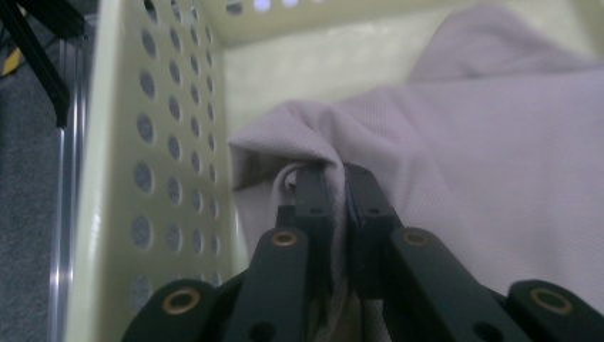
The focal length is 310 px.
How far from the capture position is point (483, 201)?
0.388 feet

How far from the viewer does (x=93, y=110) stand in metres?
0.076

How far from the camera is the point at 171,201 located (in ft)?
0.321

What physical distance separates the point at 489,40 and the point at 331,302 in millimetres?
149

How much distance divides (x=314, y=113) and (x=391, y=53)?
7.6 centimetres

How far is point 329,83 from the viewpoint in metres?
0.166

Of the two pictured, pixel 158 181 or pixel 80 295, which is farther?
pixel 158 181

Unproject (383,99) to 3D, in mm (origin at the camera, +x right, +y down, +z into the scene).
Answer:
(36, -32, 137)

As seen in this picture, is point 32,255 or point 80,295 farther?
point 32,255

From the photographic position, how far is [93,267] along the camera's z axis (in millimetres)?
65

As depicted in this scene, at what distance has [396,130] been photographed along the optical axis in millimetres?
125

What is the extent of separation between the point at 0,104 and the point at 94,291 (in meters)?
1.360

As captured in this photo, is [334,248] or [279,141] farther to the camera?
[279,141]

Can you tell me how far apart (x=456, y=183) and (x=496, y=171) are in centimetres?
1.8

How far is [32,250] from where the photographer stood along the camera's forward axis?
2.926 feet

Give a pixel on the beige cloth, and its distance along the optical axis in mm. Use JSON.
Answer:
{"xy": [462, 193], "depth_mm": 120}

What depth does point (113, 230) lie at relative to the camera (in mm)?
71

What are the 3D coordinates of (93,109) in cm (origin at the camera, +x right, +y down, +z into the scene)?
(-5.2, -1.5, 7.6)
